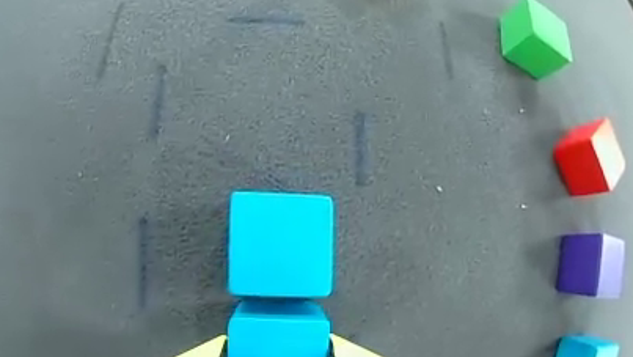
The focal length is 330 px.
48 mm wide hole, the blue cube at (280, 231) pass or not yes
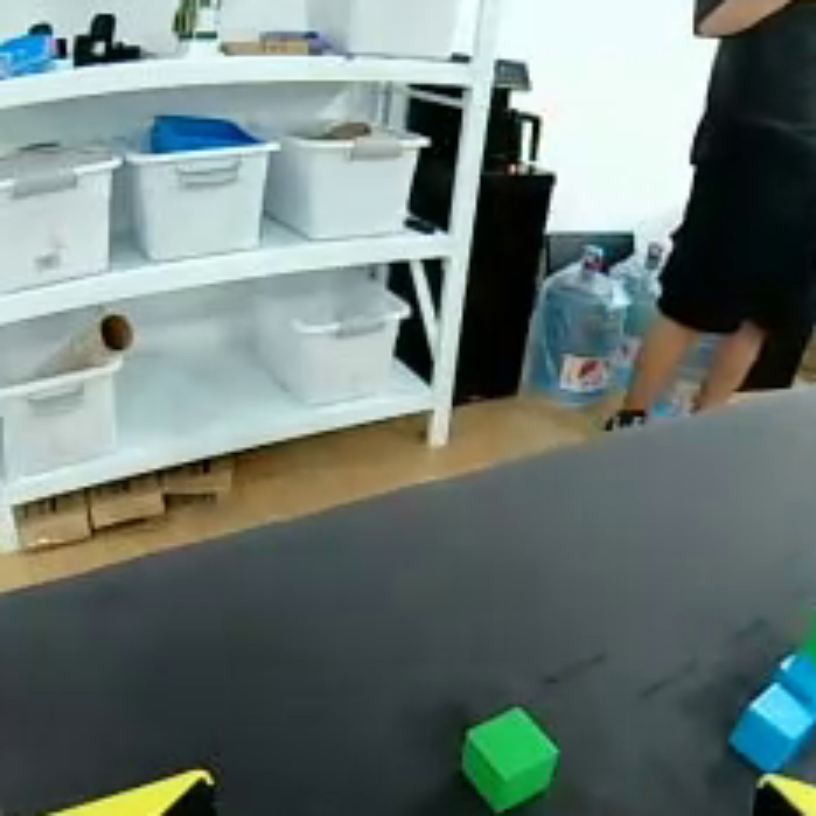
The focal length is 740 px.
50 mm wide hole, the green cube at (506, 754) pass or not yes
